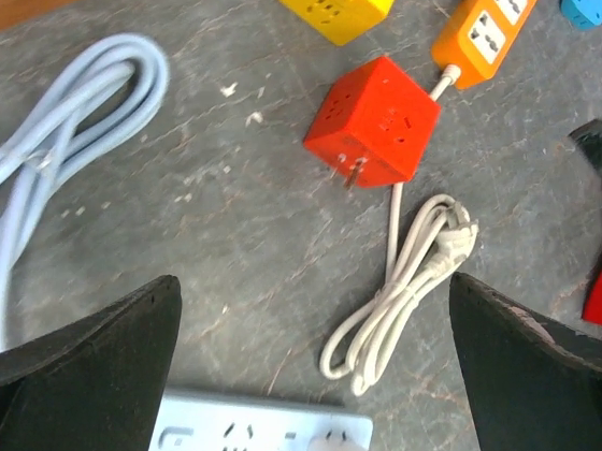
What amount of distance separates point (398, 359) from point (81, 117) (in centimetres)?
27.9

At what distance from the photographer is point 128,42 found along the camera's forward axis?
0.247m

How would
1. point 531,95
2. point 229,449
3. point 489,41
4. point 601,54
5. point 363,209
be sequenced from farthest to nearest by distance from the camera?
point 601,54, point 531,95, point 489,41, point 363,209, point 229,449

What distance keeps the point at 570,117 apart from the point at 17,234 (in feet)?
1.667

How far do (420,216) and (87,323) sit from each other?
295 mm

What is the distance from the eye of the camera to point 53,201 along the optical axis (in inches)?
10.11

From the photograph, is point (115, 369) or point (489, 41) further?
point (489, 41)

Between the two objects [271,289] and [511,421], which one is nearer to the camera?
[511,421]

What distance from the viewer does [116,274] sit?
271mm

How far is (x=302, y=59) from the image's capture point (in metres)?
0.331

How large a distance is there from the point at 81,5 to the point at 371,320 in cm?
26.2

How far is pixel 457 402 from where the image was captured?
0.395 m

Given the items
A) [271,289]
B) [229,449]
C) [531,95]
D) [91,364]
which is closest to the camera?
[91,364]

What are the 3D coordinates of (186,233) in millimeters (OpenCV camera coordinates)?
(-70, 5, 290)

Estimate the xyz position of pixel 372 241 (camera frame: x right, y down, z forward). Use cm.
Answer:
(5.5, 1.2, 35.6)

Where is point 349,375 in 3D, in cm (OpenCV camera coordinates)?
(3.7, 11.1, 34.3)

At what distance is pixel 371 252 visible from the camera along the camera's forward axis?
35.6 cm

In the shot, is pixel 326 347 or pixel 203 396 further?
pixel 326 347

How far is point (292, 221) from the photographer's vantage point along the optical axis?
0.325 m

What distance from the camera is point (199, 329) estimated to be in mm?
293

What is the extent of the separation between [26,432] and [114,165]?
21.9cm

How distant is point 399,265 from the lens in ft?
1.137

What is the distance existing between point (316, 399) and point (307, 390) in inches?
0.42
